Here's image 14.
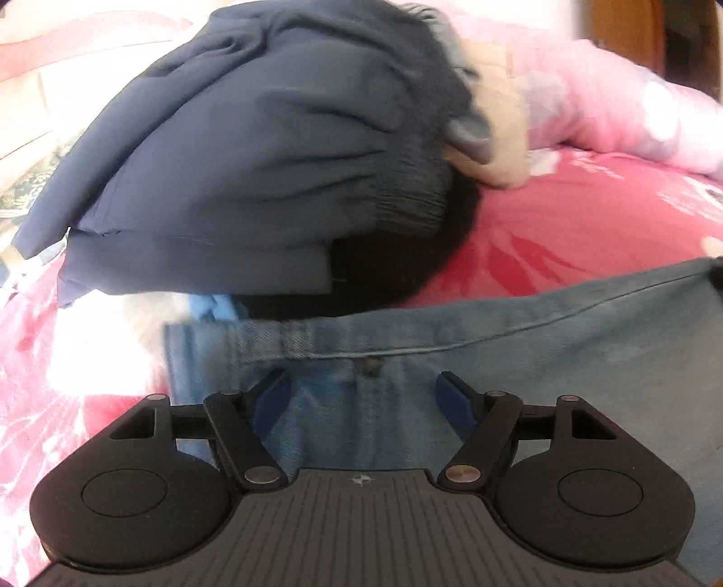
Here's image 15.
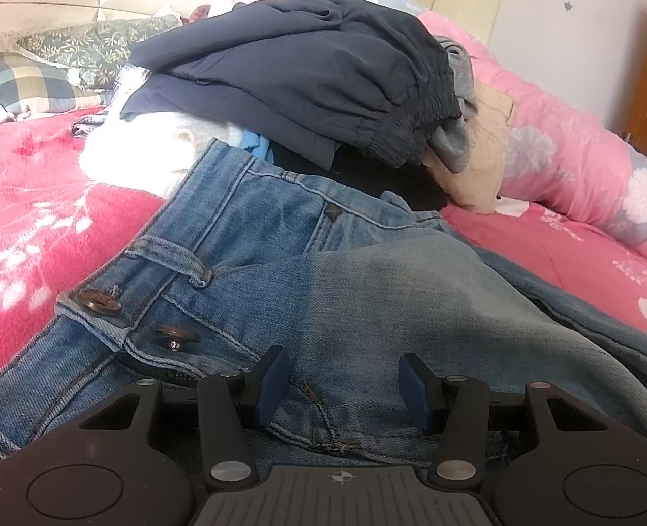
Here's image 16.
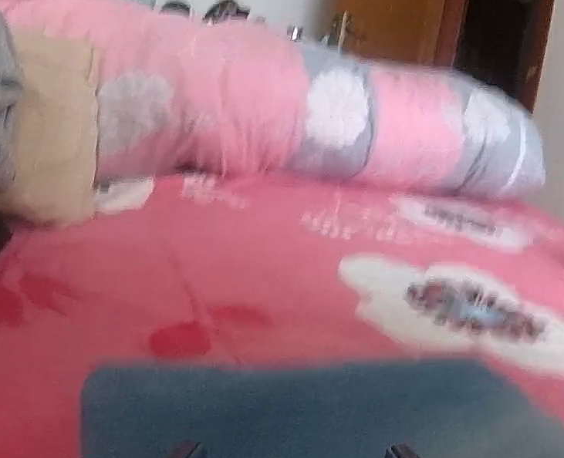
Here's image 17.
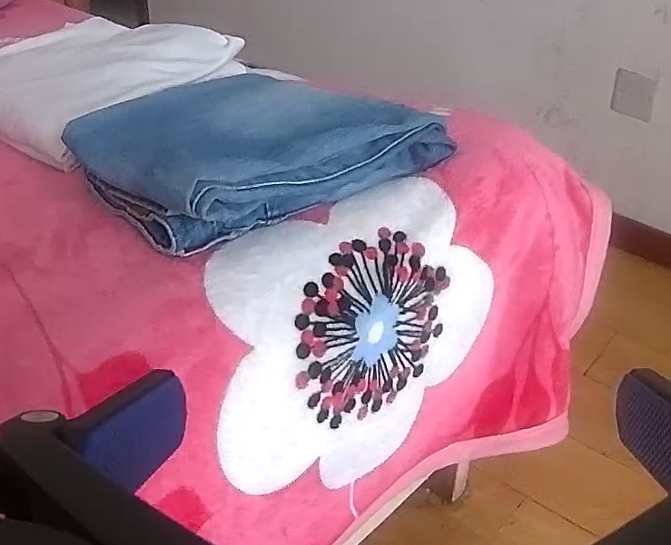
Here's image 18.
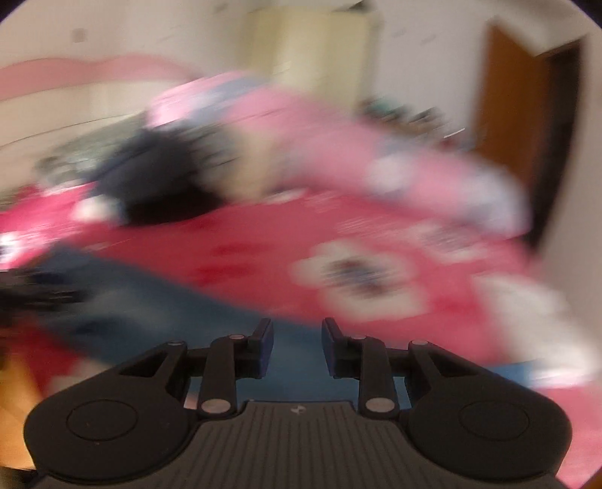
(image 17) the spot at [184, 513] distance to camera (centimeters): 42.8
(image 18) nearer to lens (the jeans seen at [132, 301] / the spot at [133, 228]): jeans seen at [132, 301]
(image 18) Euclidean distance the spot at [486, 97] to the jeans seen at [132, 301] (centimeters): 259.4
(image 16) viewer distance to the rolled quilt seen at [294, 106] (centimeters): 83.3
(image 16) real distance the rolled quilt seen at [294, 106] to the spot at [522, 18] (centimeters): 235.7
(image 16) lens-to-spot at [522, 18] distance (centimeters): 263.5
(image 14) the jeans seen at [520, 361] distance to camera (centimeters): 15.7
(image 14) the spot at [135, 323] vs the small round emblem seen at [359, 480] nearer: small round emblem seen at [359, 480]
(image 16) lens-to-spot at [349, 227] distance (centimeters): 73.4
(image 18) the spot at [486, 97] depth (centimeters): 163.6
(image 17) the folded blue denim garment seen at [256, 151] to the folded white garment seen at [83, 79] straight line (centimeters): 27.9
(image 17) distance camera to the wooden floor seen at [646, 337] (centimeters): 115.3
